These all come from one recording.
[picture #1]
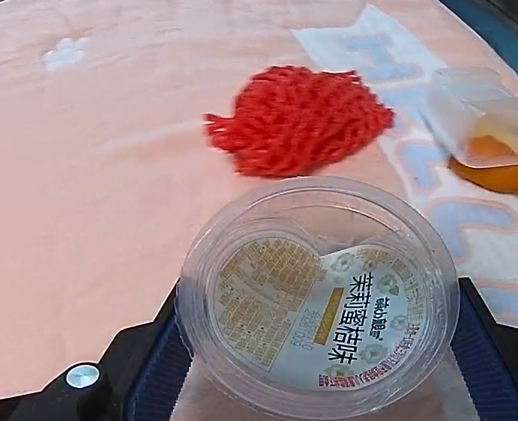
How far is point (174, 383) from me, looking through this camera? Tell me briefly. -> Estimated at 9.9 cm.
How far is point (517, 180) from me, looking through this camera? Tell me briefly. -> About 22.0 cm.
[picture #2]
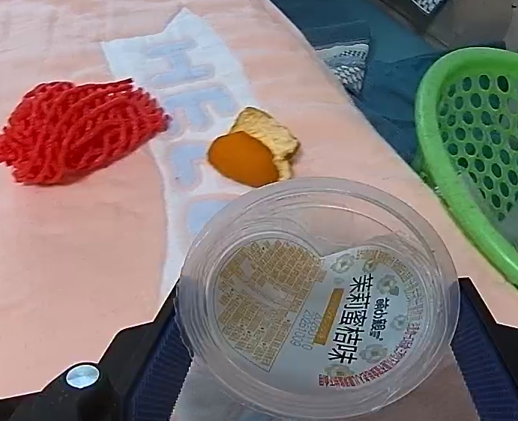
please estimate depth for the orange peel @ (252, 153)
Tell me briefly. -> It's about 24.6 cm away.
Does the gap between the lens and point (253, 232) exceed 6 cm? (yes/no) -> yes
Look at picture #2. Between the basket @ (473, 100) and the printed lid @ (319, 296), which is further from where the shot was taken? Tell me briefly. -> The basket is further.
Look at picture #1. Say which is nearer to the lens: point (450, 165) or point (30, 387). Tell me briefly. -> Point (30, 387) is closer to the camera.
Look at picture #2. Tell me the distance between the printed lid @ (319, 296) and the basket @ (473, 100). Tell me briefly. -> approx 33.7 cm
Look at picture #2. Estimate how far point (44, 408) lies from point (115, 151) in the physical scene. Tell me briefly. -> Approximately 20.7 cm.
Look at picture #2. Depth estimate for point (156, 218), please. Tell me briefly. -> Around 24.6 cm.
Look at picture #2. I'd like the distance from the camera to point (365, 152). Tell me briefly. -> It's 28.1 cm away.
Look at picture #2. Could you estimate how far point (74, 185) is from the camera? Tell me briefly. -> Around 25.6 cm.
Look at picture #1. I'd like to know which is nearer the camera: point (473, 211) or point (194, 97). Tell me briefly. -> The closer one is point (473, 211).
